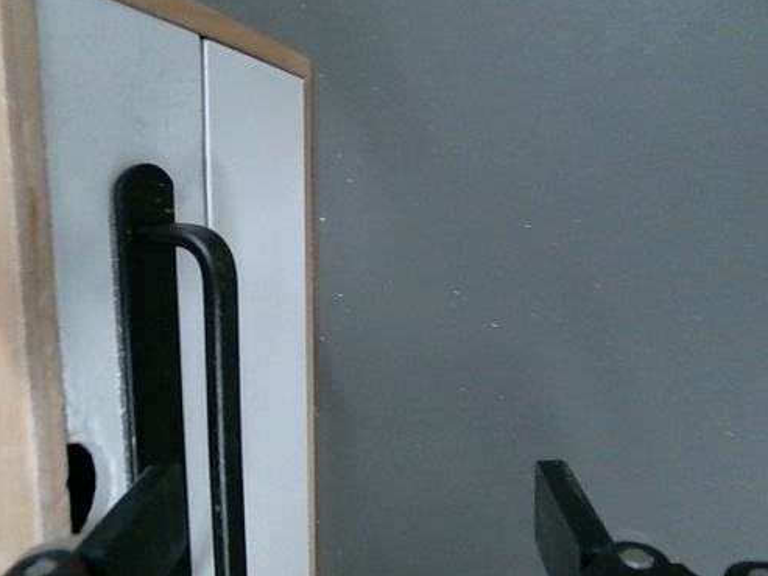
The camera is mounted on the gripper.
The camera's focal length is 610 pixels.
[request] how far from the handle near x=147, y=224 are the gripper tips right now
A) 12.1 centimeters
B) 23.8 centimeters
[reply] A) 12.1 centimeters
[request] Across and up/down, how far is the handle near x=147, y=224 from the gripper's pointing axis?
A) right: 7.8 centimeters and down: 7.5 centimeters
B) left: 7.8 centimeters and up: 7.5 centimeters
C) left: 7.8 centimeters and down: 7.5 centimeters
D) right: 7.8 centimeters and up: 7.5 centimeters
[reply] B) left: 7.8 centimeters and up: 7.5 centimeters
